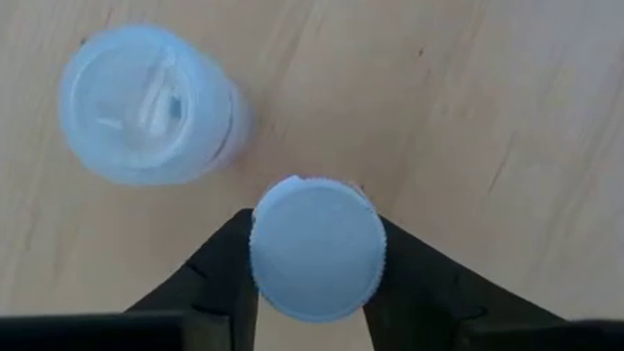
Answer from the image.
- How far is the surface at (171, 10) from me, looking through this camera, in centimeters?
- ~14.0 centimeters
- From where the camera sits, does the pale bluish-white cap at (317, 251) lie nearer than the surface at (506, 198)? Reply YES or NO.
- YES
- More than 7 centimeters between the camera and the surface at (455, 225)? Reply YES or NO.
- YES
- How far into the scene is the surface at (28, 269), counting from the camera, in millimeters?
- ~145 millimeters
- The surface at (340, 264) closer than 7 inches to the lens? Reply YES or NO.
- YES
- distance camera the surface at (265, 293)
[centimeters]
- ~8.5 centimeters
